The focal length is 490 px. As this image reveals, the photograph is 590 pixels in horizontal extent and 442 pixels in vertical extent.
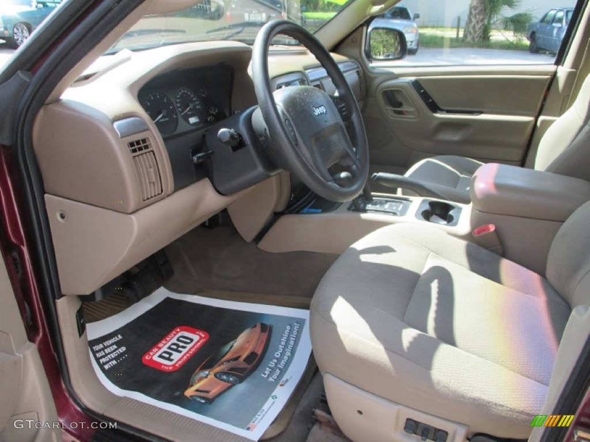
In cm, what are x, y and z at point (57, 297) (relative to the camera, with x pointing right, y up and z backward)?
(-59, -19, -120)

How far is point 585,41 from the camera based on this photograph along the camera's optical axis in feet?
7.48

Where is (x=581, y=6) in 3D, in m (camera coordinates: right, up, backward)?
(1.34, 1.01, -2.29)

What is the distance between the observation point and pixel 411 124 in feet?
9.13

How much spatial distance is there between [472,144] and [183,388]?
6.51ft

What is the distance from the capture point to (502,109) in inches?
101

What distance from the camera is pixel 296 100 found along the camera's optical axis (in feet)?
4.14

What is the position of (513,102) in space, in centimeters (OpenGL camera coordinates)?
(113, 61, -252)

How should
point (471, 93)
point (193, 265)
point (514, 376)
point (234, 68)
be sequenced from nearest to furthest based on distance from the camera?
point (514, 376) < point (234, 68) < point (193, 265) < point (471, 93)

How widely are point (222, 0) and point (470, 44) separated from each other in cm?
159

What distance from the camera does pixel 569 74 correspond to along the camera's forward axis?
2.36m

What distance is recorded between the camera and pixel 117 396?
1384 mm

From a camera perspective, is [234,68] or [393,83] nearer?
[234,68]

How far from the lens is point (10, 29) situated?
112 cm

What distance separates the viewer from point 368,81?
286cm

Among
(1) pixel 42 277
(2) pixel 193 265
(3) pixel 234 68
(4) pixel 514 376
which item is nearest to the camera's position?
(4) pixel 514 376

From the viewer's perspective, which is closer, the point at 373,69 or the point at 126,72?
the point at 126,72

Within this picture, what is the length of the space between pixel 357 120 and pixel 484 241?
1.82 ft

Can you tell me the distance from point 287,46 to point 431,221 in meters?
1.28

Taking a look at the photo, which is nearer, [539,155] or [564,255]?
[564,255]

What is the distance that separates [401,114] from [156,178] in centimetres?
195

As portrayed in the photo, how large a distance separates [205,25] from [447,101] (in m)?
1.46

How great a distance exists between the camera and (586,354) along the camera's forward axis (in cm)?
71
